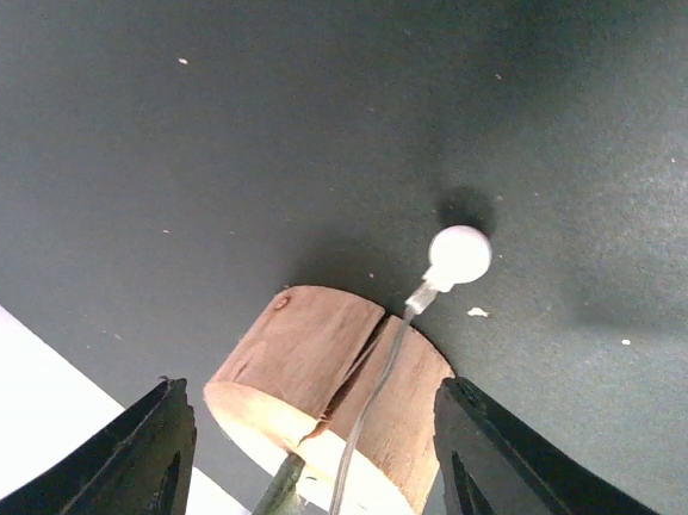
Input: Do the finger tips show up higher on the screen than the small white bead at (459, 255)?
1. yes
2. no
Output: 2
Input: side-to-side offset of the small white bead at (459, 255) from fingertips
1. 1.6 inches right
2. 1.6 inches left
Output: 1
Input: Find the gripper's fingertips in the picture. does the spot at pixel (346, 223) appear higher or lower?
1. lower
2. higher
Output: 2
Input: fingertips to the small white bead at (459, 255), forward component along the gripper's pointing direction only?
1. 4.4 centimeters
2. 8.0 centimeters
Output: 1
